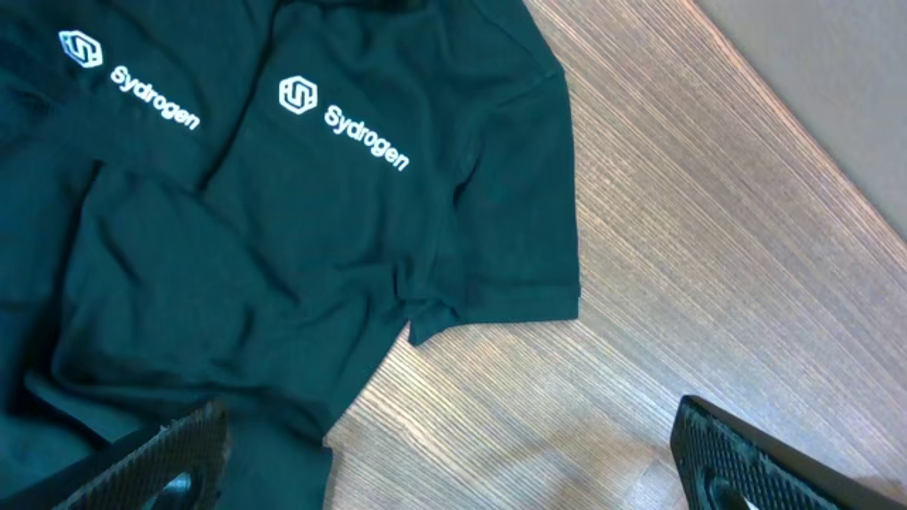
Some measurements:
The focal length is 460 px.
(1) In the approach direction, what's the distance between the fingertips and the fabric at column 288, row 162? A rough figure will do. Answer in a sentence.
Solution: In the gripper's forward direction, the gap from the tips to the fabric at column 288, row 162 measures 8 inches.
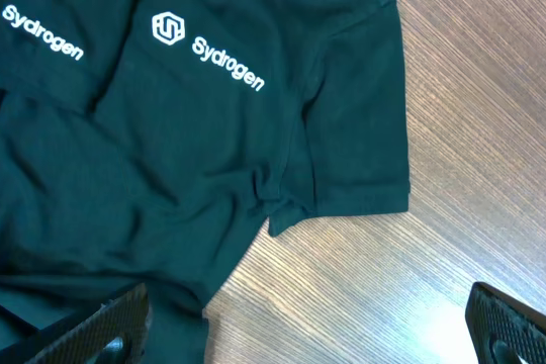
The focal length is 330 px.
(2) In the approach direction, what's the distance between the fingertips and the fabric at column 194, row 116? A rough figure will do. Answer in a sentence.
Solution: In the gripper's forward direction, the gap from the tips to the fabric at column 194, row 116 measures 7 inches.
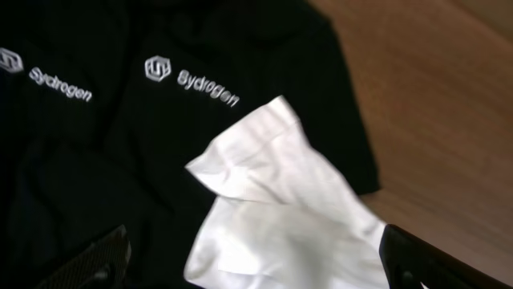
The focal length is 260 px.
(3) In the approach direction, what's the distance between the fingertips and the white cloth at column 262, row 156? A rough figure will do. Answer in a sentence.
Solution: In the gripper's forward direction, the gap from the tips to the white cloth at column 262, row 156 measures 4 inches.
